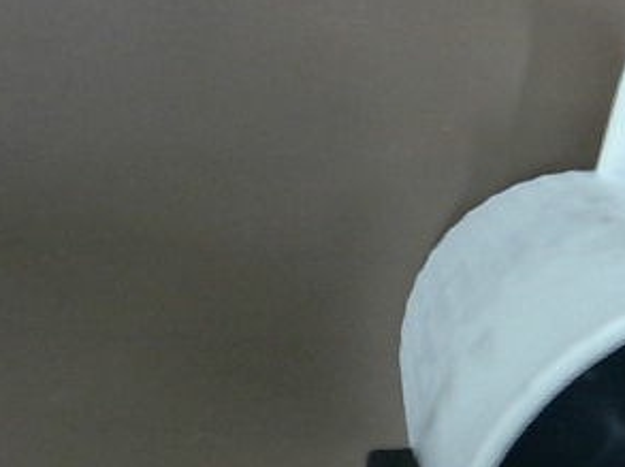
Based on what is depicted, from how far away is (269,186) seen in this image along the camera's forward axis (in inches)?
7.96

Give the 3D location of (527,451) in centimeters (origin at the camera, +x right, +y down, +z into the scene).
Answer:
(4.3, 4.4, 20.0)

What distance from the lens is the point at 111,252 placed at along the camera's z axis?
207mm

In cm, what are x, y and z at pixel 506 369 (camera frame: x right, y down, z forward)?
(2.8, 2.0, 14.2)

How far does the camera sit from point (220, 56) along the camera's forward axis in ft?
0.644

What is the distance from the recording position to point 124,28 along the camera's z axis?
196 mm

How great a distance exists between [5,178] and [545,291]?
113 millimetres

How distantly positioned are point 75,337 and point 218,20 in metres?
0.073

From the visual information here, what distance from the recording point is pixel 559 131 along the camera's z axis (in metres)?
0.199

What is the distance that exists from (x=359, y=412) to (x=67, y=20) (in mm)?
101

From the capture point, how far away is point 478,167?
200mm

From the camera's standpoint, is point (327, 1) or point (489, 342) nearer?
point (489, 342)

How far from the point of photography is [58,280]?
0.208 metres

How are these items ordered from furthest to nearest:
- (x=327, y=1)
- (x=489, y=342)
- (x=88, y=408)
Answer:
1. (x=88, y=408)
2. (x=327, y=1)
3. (x=489, y=342)

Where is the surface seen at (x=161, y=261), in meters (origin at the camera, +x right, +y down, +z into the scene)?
(-0.031, 0.006, 0.207)

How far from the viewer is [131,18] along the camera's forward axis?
195mm

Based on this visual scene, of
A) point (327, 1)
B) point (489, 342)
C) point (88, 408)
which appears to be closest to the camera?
point (489, 342)

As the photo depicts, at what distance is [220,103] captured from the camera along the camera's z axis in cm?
19.8

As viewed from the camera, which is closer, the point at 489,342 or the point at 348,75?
the point at 489,342

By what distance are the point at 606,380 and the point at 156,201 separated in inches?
3.92

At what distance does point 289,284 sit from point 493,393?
7.5cm

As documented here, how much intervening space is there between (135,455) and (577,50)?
126 mm
